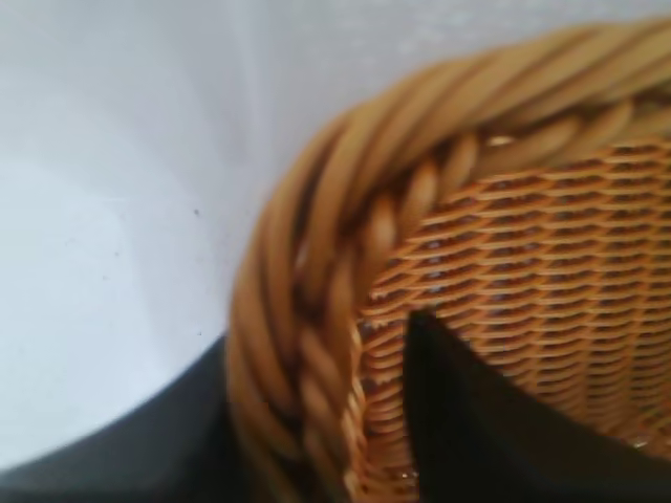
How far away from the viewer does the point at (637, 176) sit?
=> About 0.169 m
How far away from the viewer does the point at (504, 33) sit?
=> About 0.158 m
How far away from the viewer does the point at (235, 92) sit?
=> About 0.143 m
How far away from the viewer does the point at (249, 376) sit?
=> About 0.100 m
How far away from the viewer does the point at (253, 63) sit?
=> About 0.142 m
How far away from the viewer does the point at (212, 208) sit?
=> About 0.152 m
